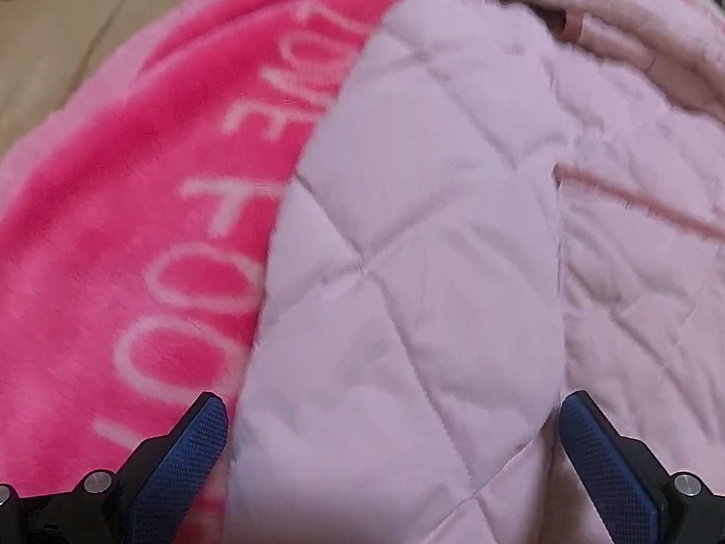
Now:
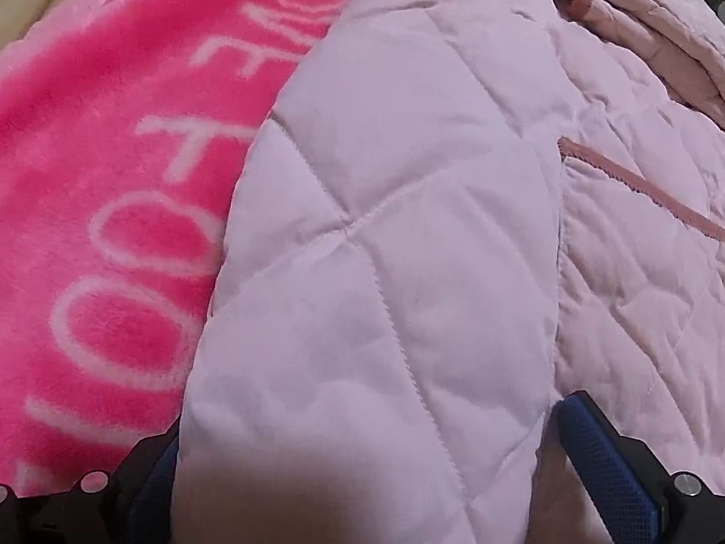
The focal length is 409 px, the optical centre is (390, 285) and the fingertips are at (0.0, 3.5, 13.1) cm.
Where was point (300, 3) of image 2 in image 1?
[313, 63]
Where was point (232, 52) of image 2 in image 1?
[258, 116]
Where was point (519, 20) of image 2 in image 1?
[511, 58]
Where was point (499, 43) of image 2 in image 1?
[492, 84]
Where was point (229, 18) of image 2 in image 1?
[252, 84]
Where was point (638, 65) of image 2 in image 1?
[634, 80]
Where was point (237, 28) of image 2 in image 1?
[259, 94]
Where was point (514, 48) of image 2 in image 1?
[507, 86]
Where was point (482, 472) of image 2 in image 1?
[487, 466]
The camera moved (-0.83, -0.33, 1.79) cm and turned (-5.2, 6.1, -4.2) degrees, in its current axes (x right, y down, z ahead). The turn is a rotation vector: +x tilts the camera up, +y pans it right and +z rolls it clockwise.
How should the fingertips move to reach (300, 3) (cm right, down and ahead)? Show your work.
In image 1: (313, 63)
Lens distortion: too large to triangulate
Depth ≈ 16.1 cm
Right of the camera ≈ -4.4 cm
Down from the camera ≈ -13.7 cm
Offset = (right, down, depth) - fingertips = (-4.4, -13.7, 16.1) - (0.0, 3.5, 13.1) = (-4.4, -17.2, 3.0) cm
Between the fingers? no
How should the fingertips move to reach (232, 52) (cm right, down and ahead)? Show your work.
In image 1: (258, 116)
Lens distortion: too large to triangulate
Depth ≈ 13.6 cm
Right of the camera ≈ -6.3 cm
Down from the camera ≈ -9.4 cm
Offset = (right, down, depth) - fingertips = (-6.3, -9.4, 13.6) - (0.0, 3.5, 13.1) = (-6.3, -12.9, 0.5) cm
Between the fingers? no
